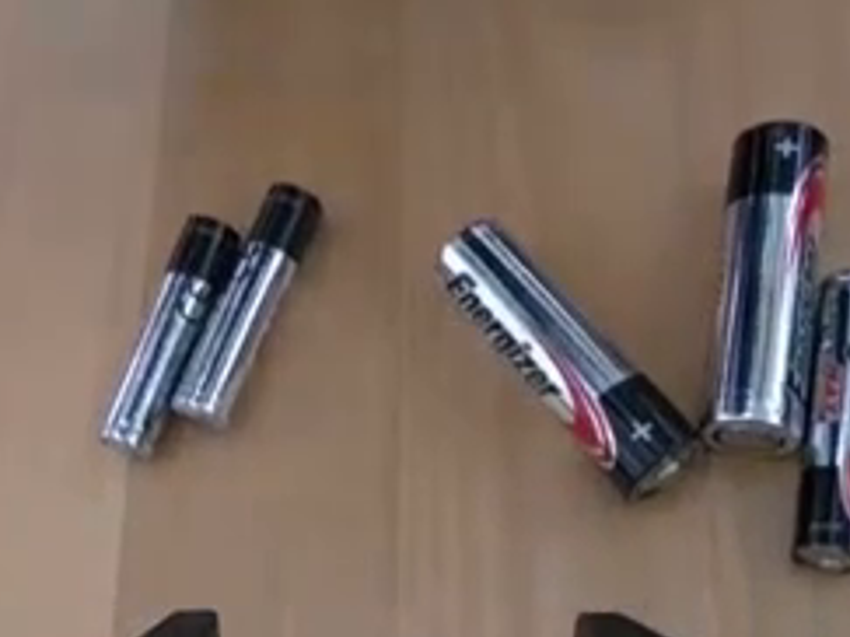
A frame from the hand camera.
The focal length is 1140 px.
Query: Suppose the silver-and-black battery near (204, 257) leans over sideways onto the silvery battery near (778, 169). Which side of the silver-and-black battery near (204, 257) should be propped, right or left, camera's view?
Result: Right
Query: For someone standing opposite the camera and facing it, is the thin dark battery near (841, 491) to their left or right of the silver-and-black battery near (204, 257)?
Result: Left
Query: If a pan meant to centre the silvery battery near (778, 169) went the wrong way, which edge of the view would the silvery battery near (778, 169) drift toward, left or right?
Result: Right
